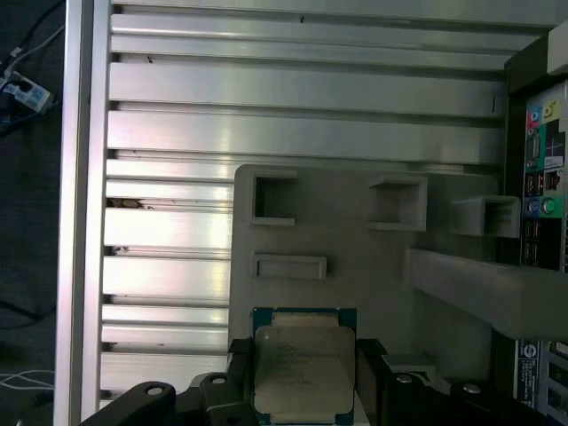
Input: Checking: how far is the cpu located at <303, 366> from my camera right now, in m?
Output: 0.143 m.
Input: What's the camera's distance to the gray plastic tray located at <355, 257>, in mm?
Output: 284 mm.
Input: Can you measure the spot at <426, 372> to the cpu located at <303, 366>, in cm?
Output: 16.7 cm.
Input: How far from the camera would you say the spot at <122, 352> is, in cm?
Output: 28.8 cm.
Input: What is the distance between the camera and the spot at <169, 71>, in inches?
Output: 11.2 in.
